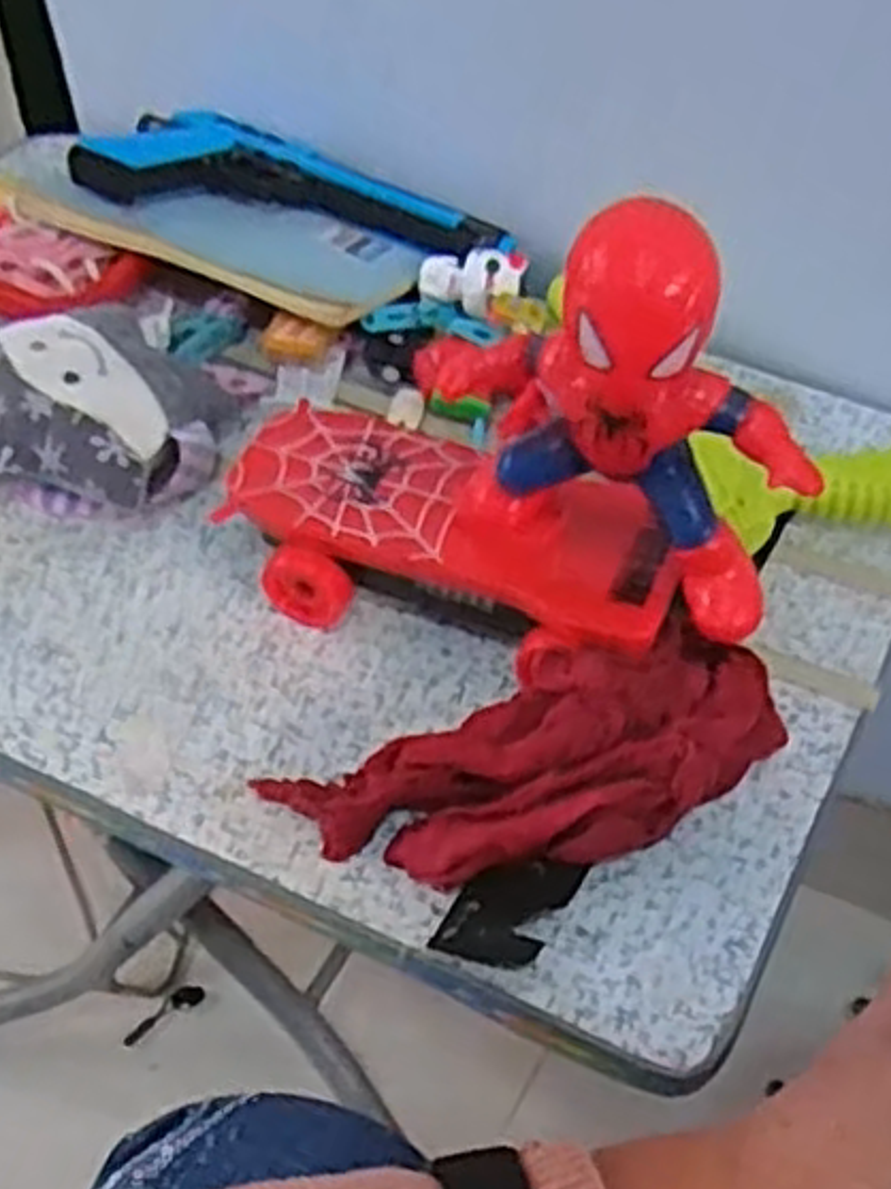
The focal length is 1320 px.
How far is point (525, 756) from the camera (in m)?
0.49
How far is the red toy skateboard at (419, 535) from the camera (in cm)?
56.0
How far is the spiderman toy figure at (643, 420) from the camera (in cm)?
47.2
